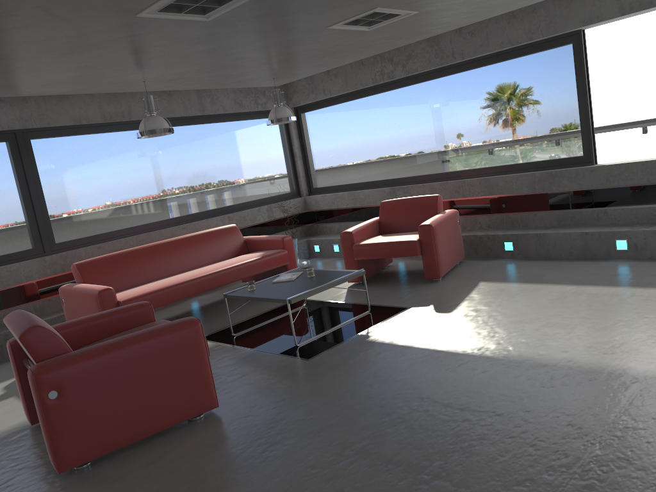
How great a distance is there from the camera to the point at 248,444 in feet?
10.8

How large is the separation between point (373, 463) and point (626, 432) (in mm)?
1246

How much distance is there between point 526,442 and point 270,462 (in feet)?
4.38

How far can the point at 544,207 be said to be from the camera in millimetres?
6822

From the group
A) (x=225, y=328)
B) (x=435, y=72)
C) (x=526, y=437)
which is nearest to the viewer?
(x=526, y=437)

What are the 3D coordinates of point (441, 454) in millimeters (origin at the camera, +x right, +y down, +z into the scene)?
(569, 1049, 2859)

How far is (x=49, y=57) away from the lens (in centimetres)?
430

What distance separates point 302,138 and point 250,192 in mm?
1369

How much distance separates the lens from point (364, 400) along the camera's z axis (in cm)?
362

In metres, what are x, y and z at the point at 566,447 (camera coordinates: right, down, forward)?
(1.15, 0.97, 2.73)

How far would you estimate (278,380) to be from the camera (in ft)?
13.8

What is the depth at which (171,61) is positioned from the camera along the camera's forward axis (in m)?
5.16

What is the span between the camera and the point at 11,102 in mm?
6444

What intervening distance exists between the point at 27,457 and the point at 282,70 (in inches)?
189

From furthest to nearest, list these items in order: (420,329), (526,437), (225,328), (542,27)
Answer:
(542,27) > (225,328) > (420,329) > (526,437)

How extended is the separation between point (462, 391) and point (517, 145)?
4424 millimetres

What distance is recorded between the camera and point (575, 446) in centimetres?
273

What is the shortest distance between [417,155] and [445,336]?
4.13 m

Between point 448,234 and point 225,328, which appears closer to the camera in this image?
point 225,328

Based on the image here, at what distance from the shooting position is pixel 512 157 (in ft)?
23.5

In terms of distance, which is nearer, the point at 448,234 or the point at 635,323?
the point at 635,323

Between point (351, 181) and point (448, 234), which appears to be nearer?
point (448, 234)

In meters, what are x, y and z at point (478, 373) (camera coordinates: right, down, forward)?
(0.99, 0.84, 3.74)
